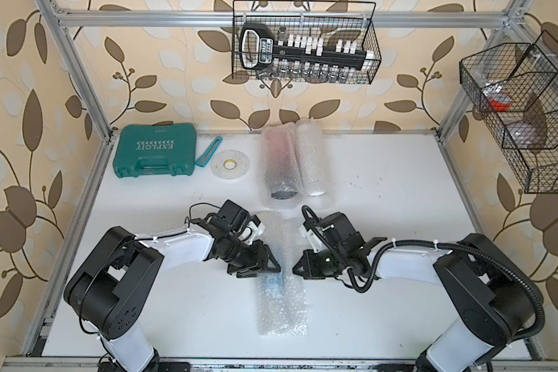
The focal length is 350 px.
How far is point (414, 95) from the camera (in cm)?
113.8
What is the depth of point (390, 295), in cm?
87.3
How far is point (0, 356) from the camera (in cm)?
78.3
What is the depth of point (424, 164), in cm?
114.3
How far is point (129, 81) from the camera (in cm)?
110.9
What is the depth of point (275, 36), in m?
0.83
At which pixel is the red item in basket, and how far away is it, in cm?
(493, 105), 82.9 cm
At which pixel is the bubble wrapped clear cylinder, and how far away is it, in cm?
(312, 160), 104.9 cm
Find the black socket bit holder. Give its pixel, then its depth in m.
(259, 47), 0.857 m
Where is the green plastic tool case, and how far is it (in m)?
(171, 149), 1.119 m
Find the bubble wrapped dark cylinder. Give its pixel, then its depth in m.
(283, 172), 0.995 m
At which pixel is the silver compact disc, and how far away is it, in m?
(231, 163), 1.141 m
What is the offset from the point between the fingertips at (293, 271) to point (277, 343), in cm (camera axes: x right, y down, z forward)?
-4.9, 13.5, -10.5
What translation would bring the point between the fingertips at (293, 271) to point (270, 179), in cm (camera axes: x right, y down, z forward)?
-5.6, -23.5, 7.8
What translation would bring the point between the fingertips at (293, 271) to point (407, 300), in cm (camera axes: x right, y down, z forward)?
27.4, 5.7, -5.0
